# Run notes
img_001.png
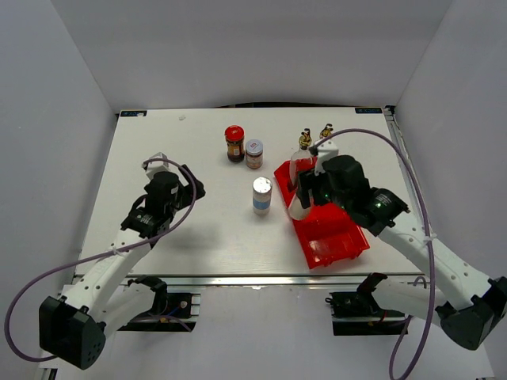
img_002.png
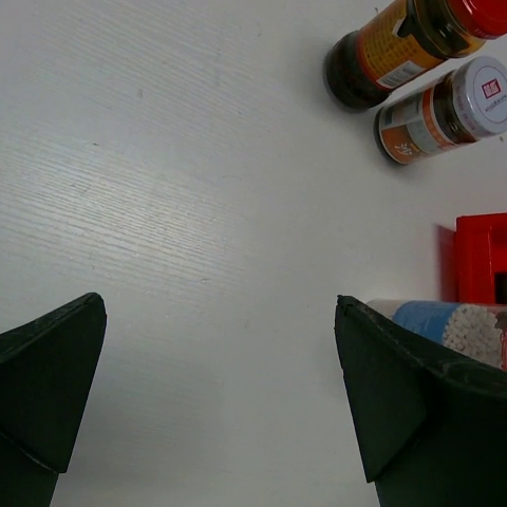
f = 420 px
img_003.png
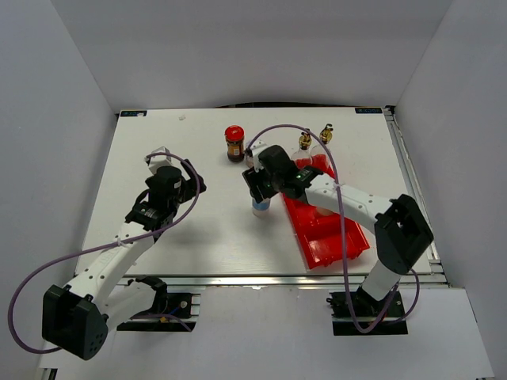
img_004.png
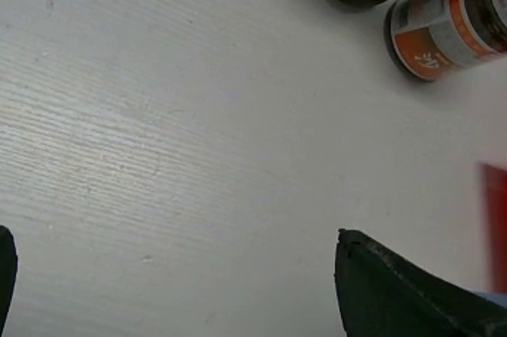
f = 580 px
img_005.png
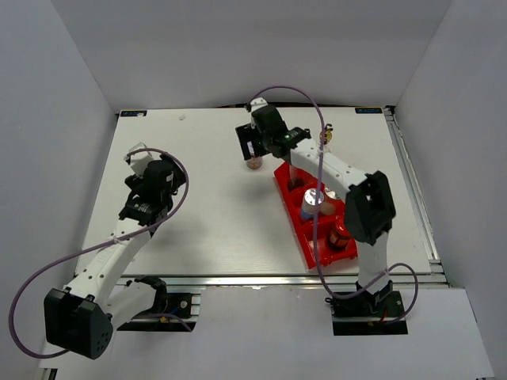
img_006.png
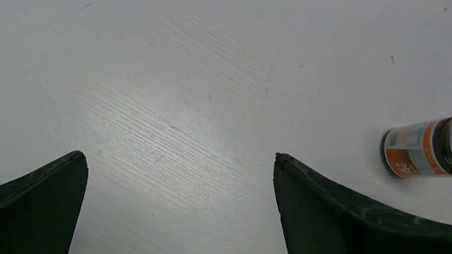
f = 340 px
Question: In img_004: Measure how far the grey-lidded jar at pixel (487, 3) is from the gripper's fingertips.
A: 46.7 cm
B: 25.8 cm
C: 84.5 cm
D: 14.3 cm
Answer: B

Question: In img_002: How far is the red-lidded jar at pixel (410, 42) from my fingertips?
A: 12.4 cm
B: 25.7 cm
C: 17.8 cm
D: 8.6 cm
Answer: B

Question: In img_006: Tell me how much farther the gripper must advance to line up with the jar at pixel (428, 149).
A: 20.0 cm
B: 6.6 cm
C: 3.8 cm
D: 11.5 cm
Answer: D

